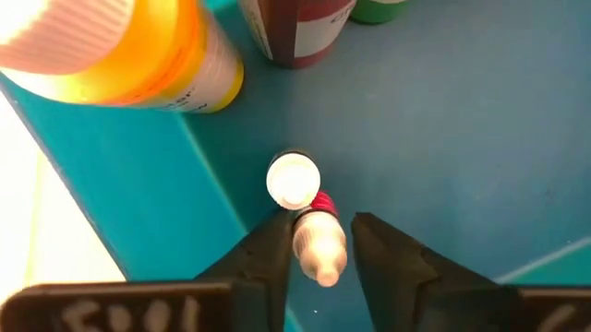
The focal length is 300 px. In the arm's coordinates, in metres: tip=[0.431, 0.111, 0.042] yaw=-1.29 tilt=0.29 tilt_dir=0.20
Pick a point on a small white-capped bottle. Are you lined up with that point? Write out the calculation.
Small white-capped bottle: at (292, 173)
Where the gripper would land: (325, 220)
Error right in the image ~ -0.012 m
Error up in the image ~ 0.019 m
Image right, in the arm's axes = (cos(yaw), sin(yaw)) = (cos(-1.29), sin(-1.29)) = (0.277, -0.961)
Image up, in the arm's axes = (-sin(yaw), cos(yaw)) = (0.961, 0.277)
Move = error right * image right + error up * image up = -0.012 * (0.277, -0.961) + 0.019 * (0.961, 0.277) = (0.015, 0.017) m
New position = tip + move = (0.431, 0.111) + (0.015, 0.017) = (0.446, 0.128) m
Distance to move = sqrt(0.015**2 + 0.017**2) = 0.023 m
Lined up (within 0.02 m)? 0.023 >= 0.02, so no
